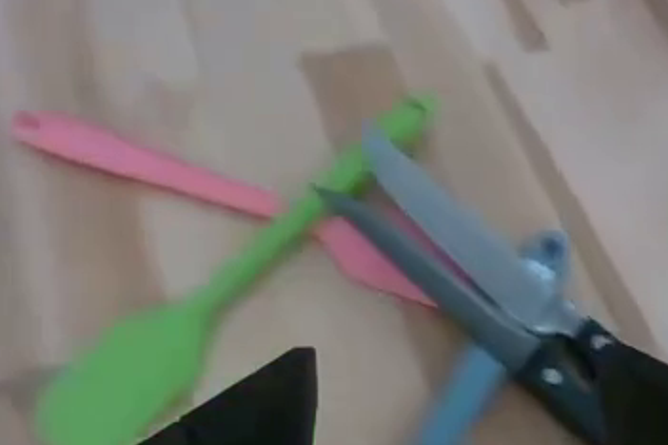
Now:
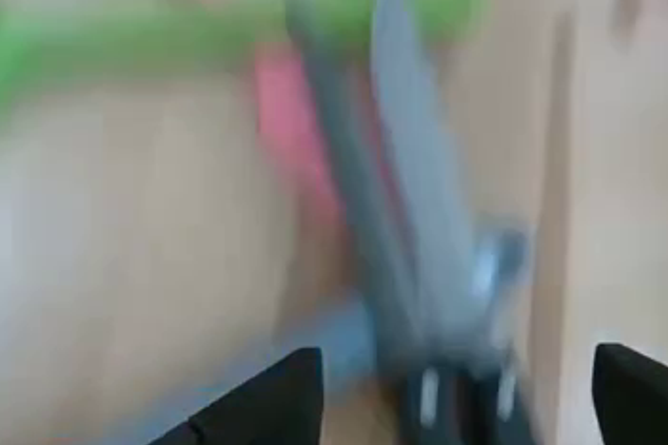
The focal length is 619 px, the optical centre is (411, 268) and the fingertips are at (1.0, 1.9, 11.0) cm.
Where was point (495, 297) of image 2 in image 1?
[557, 280]
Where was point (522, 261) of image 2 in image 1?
[561, 246]
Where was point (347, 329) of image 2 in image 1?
[477, 367]
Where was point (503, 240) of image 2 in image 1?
[539, 242]
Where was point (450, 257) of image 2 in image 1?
[510, 273]
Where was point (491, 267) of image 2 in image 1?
[541, 263]
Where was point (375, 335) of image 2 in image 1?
[494, 355]
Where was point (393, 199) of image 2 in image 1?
[452, 264]
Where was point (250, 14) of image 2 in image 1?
[301, 209]
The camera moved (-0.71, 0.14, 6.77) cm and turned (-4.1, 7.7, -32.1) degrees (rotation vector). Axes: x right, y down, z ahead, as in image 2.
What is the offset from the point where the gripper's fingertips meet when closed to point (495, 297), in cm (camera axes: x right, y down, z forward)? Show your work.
Match in image 1: (557, 280)
Lens distortion: small
With the camera's turn undone = (557, 280) rotated by (4.1, -7.7, 32.1) degrees = (459, 290)
Shift in x = 459 - 495 = -36 px
Pixels from centre = 459 - 411 = 48 px
Depth = (focal length * move right - pixels from centre * move ahead) / shift = (619 * (-0.71) - 48 * 6.77) / (-36) = (-439.49 - 324.96) / (-36) = -764.45 / (-36) = 21.2 cm
Right of the camera = (x - centre x) * depth / focal length = (495 - 411) * 21.2 / 619 = 2.9 cm
Down from the camera = (y - centre y) * depth / focal length = (297 - 268) * 21.2 / 619 = 1.0 cm
Offset = (right, down, depth) - fingertips = (2.9, 1.0, 21.2) - (1.0, 1.9, 11.0) = (1.9, -0.9, 10.2) cm
Would the fingertips close on that exact spot? no
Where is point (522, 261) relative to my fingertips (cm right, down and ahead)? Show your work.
Match in image 1: (561, 246)
Lens distortion: small
With the camera's turn undone = (561, 246) rotated by (4.1, -7.7, 32.1) degrees = (480, 264)
Shift in x = 480 - 522 = -42 px
Pixels from centre = 480 - 411 = 69 px
Depth = (focal length * move right - pixels from centre * move ahead) / shift = (619 * (-0.71) - 69 * 6.77) / (-42) = (-439.49 - 467.13) / (-42) = -906.62 / (-42) = 21.6 cm
Right of the camera = (x - centre x) * depth / focal length = (522 - 411) * 21.6 / 619 = 3.9 cm
Down from the camera = (y - centre y) * depth / focal length = (261 - 268) * 21.6 / 619 = -0.2 cm
Offset = (right, down, depth) - fingertips = (3.9, -0.2, 21.6) - (1.0, 1.9, 11.0) = (2.9, -2.1, 10.6) cm
Would the fingertips close on that exact spot? no
